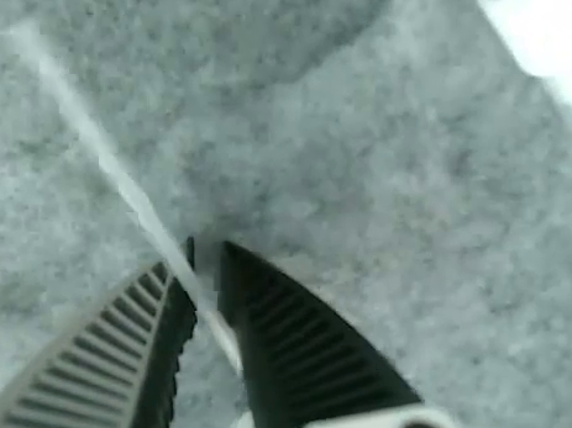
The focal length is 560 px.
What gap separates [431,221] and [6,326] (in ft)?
0.346

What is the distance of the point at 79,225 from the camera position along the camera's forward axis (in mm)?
128

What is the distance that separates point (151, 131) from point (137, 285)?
0.114 ft

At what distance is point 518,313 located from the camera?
0.139 meters

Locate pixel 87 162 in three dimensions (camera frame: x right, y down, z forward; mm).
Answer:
(-45, -12, 124)

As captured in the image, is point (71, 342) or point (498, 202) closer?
point (71, 342)

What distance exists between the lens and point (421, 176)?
0.129 meters

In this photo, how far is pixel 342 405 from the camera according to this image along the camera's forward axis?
3.45 inches

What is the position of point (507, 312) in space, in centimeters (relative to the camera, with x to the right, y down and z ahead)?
(5.3, 2.4, 13.9)

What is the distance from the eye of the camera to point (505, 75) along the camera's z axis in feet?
0.404

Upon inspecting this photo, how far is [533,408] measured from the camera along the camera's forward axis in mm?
146

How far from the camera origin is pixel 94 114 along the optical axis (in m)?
0.121

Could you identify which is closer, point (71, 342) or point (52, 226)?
point (71, 342)

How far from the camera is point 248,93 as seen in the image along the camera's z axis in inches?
4.79

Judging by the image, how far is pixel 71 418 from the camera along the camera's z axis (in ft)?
0.271

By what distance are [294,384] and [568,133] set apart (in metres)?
0.084

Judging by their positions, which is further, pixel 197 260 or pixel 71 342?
pixel 197 260

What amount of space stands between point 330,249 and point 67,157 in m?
0.064

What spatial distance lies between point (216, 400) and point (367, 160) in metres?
0.071

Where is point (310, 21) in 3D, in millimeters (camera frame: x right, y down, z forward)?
(5, -41, 118)

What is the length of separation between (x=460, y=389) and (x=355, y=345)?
0.191 feet
